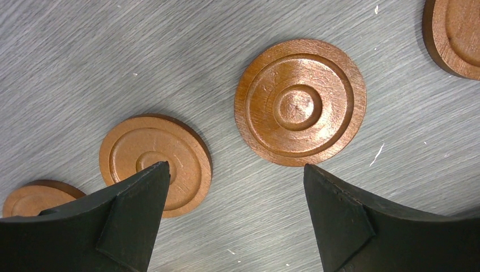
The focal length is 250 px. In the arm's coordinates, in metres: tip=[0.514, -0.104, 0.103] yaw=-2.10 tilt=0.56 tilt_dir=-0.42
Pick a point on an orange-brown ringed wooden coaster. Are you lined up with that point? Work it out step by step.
Orange-brown ringed wooden coaster: at (300, 96)
Going straight down, the gripper lands at: (241, 133)
Error right in the image ≈ 0.049 m
Error up in the image ≈ 0.033 m
Image right, in the arm's axes = (cos(yaw), sin(yaw)) = (cos(-2.10), sin(-2.10)) = (-0.505, -0.863)
Image up, in the arm's axes = (-sin(yaw), cos(yaw)) = (0.863, -0.505)
Move = error right * image right + error up * image up = 0.049 * (-0.505, -0.863) + 0.033 * (0.863, -0.505) = (0.004, -0.059) m
New position = tip + move = (0.514, -0.104) + (0.004, -0.059) = (0.518, -0.163) m
Distance to move = sqrt(0.004^2 + (-0.059)^2) = 0.059 m
Lined up (within 0.02 m)? 0.059 >= 0.02, so no
